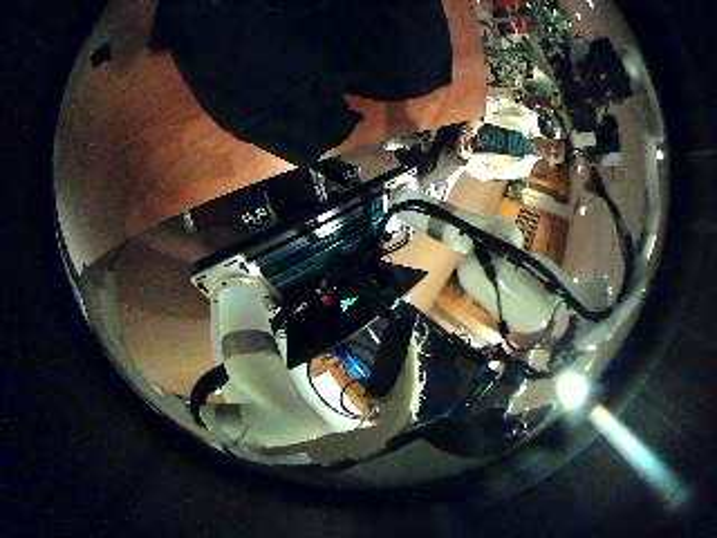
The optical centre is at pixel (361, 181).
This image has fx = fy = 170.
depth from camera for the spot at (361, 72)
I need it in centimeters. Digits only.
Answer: 24.8
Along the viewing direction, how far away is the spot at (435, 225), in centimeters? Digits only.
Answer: 34.0
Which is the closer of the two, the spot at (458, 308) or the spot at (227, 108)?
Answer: spot at (227, 108)
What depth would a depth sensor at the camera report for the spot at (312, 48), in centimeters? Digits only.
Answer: 19.4
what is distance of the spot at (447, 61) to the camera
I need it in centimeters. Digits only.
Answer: 36.9
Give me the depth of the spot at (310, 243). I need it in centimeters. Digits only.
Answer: 34.3
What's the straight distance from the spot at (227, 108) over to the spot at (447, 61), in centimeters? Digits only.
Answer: 50.8
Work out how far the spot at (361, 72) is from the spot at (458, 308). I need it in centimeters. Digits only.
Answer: 490.2
